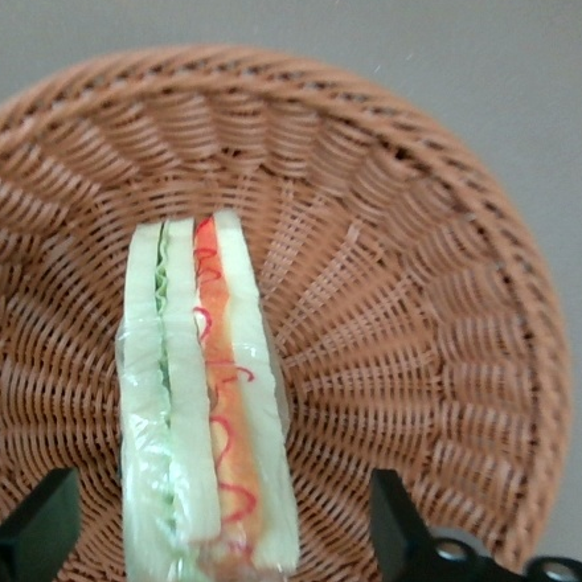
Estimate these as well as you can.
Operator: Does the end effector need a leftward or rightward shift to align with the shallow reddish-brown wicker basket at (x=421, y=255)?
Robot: right
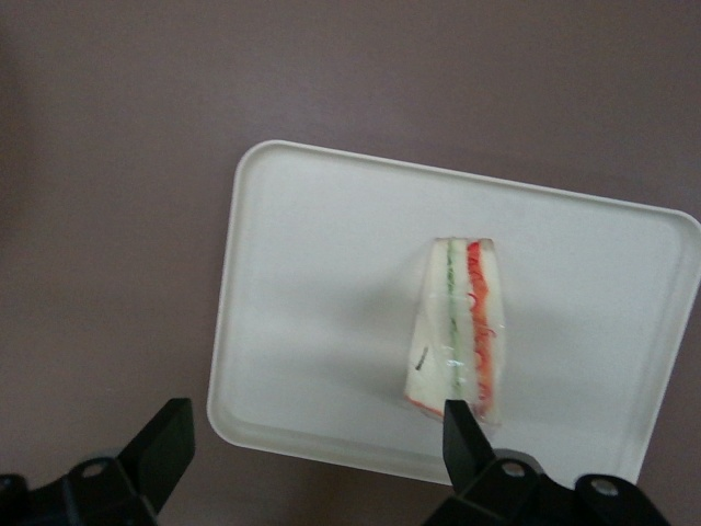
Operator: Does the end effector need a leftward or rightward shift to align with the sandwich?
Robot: right
